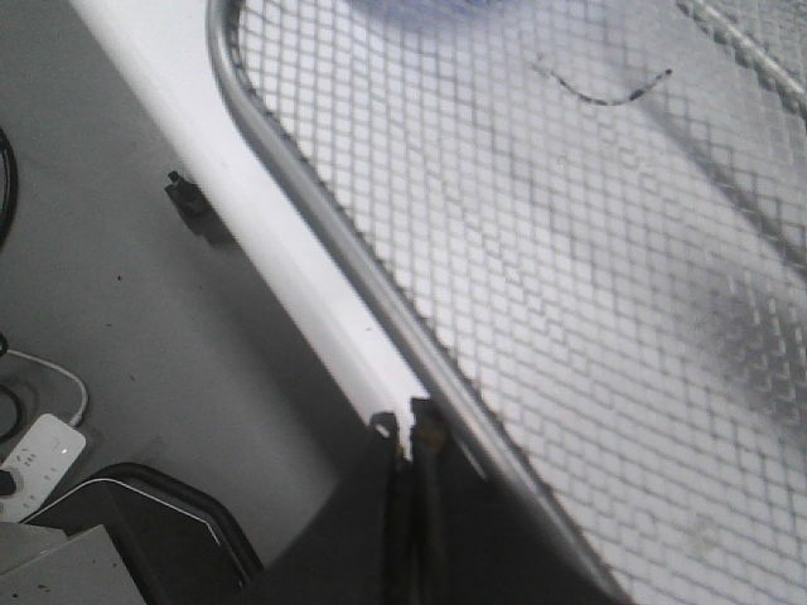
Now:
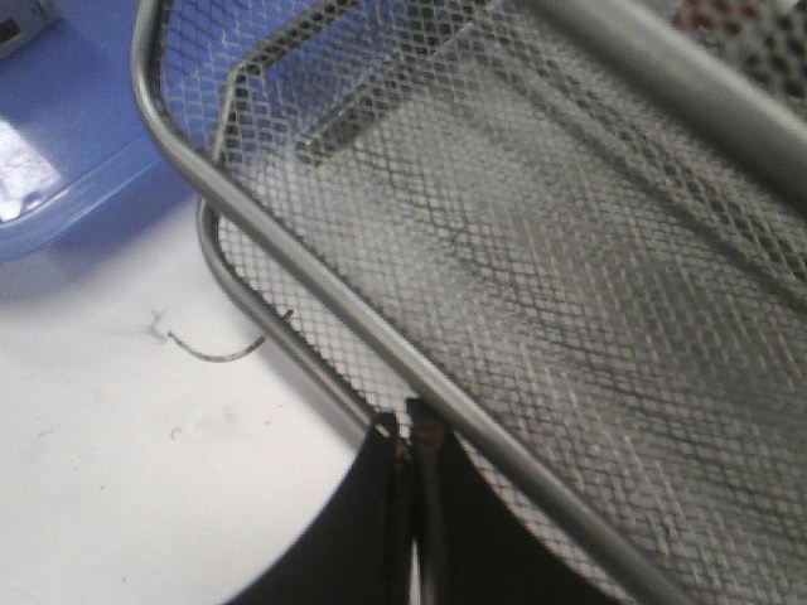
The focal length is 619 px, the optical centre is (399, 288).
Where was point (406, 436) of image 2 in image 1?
on the gripper
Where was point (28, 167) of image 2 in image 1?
out of view
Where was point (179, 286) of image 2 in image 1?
[561, 31]
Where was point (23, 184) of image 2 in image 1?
out of view
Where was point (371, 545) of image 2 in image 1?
on the gripper
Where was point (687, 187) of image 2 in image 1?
out of view
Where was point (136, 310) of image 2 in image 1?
[520, 47]
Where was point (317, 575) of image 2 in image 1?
on the gripper
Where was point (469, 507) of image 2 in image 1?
on the gripper
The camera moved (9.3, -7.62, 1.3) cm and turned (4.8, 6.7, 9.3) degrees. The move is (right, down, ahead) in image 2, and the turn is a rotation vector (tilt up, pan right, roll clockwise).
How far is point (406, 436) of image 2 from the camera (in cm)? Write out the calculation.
In image 1: it moves with the camera, so can't triangulate
Estimated depth ≈ 10.2 cm
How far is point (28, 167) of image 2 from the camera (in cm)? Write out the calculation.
In image 1: out of view, so can't triangulate
Estimated depth ≈ 23.0 cm
